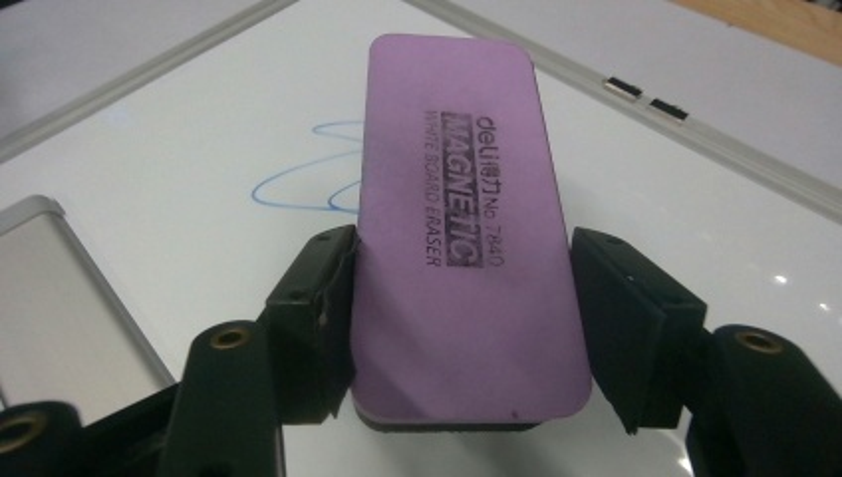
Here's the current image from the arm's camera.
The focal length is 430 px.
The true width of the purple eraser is 4.6 centimetres.
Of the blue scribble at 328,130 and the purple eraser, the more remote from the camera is the blue scribble.
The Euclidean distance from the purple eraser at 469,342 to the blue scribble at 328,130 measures 17.3 centimetres.
